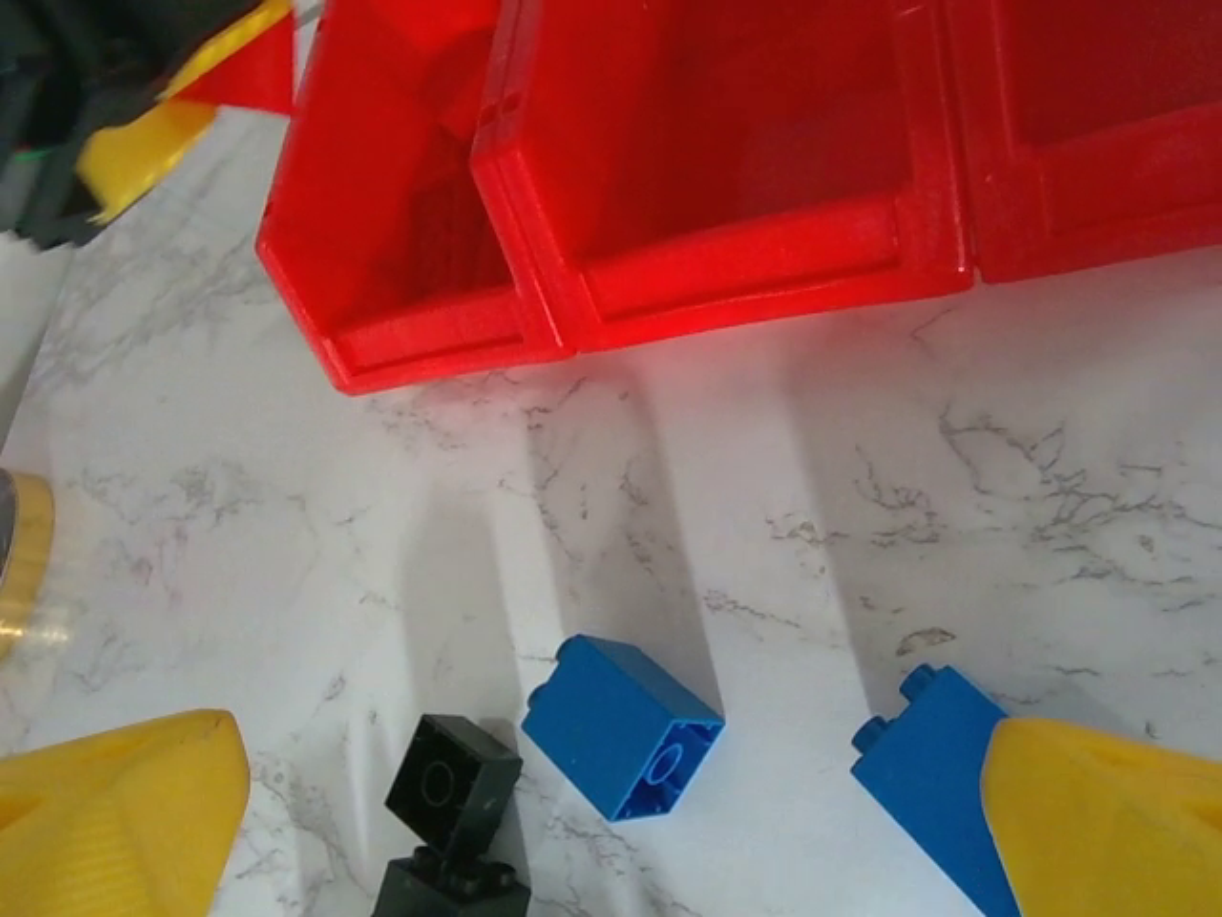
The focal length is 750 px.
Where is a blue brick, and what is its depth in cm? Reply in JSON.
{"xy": [625, 725], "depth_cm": 19.3}
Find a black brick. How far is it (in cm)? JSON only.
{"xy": [455, 776], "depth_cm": 22.8}
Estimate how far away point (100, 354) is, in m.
0.540
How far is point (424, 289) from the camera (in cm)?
31.2
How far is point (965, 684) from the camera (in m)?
0.155
